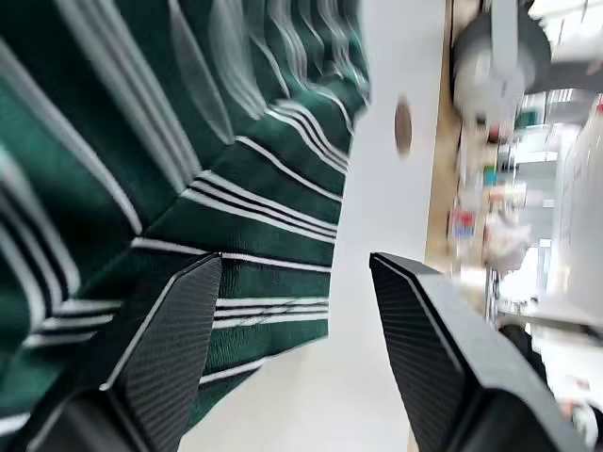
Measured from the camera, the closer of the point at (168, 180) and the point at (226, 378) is the point at (168, 180).
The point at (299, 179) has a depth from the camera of 13.3 centimeters.
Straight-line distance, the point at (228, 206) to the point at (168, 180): 2.4 centimeters.
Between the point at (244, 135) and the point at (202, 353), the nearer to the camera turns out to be the point at (202, 353).
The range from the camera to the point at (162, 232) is 8.7 centimeters.
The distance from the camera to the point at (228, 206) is 10.6 centimeters.
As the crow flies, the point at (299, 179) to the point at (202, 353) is 8.4 centimeters.
